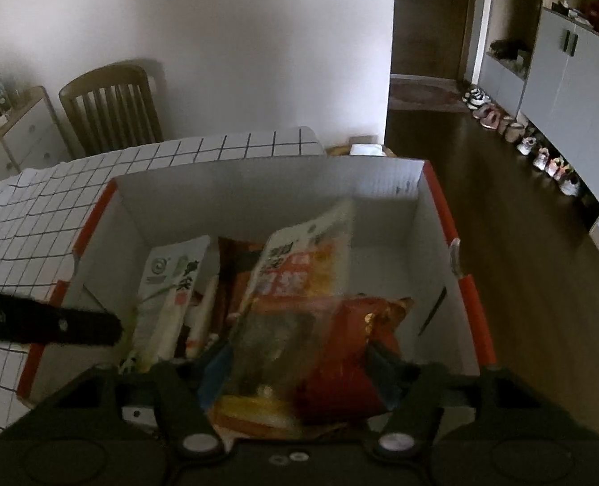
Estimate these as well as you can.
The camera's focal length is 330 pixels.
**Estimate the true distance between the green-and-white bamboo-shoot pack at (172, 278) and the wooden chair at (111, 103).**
~1069 mm

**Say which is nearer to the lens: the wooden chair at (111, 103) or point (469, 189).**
The wooden chair at (111, 103) is in front.

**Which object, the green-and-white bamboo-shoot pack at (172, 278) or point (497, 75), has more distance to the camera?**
Looks like point (497, 75).

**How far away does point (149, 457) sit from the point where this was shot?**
46 mm from the camera.

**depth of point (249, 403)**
165 mm.

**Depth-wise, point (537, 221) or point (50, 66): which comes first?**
Point (50, 66), it seems.

